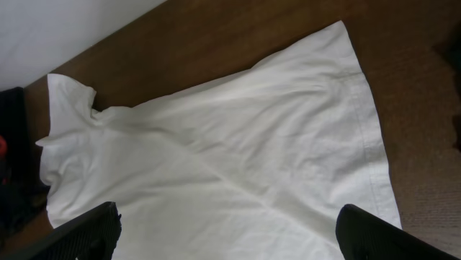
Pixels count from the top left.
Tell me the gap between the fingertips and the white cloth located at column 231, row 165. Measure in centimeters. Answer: About 23.9 centimeters.
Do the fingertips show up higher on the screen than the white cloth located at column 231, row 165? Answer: No.
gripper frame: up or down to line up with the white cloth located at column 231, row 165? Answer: Down.
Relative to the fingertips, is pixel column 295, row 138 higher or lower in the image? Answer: Higher.
